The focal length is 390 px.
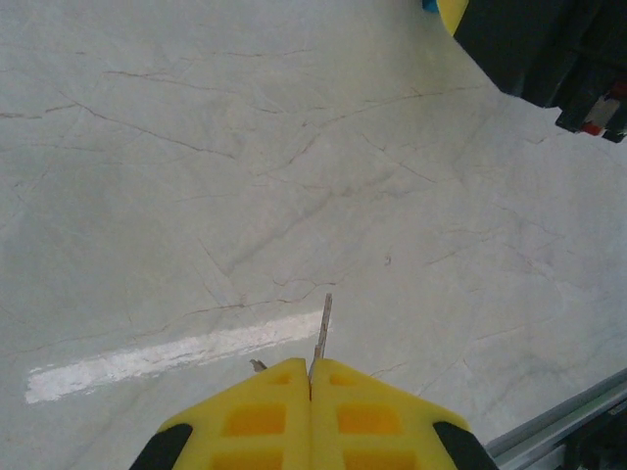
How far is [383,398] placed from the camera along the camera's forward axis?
0.072 metres

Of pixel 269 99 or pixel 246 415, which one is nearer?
pixel 246 415

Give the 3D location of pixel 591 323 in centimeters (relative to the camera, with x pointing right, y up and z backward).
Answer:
(27.1, -8.4, -36.4)

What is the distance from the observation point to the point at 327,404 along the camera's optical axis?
0.069m

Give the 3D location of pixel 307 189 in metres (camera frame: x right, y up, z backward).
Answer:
(0.000, 0.023, -0.186)

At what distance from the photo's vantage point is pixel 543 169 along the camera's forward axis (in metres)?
0.285

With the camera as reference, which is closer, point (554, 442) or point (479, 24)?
point (479, 24)

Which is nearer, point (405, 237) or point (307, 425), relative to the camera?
point (307, 425)

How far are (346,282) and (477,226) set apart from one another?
0.109m

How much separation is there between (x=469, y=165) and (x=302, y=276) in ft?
0.438

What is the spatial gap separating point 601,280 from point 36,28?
450 millimetres

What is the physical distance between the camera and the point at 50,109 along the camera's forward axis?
0.428ft

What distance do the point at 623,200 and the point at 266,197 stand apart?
0.367 metres

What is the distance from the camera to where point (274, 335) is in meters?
0.190

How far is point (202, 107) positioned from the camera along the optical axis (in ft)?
0.511

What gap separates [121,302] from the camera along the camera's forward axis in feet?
0.498

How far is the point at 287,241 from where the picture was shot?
0.607 feet
